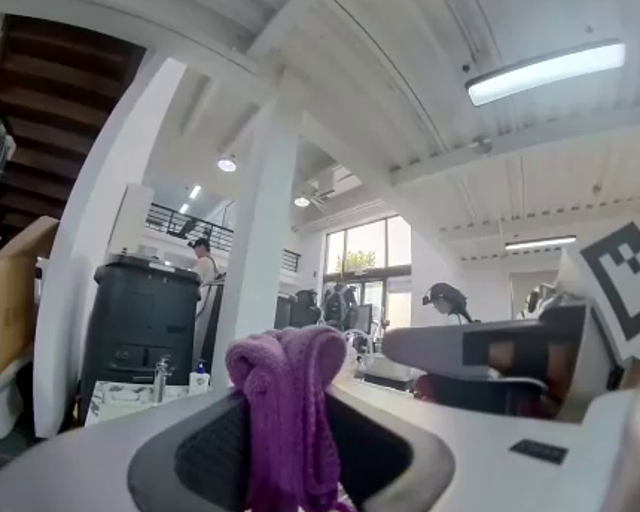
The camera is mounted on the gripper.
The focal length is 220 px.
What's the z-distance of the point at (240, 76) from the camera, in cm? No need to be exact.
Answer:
125 centimeters
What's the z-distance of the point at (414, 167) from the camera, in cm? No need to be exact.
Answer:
237 centimeters
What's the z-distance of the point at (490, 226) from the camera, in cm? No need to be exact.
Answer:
328 centimeters
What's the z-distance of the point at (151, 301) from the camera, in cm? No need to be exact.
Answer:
89 centimeters
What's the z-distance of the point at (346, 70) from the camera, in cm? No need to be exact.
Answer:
146 centimeters
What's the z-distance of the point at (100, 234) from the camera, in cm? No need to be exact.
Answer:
104 centimeters
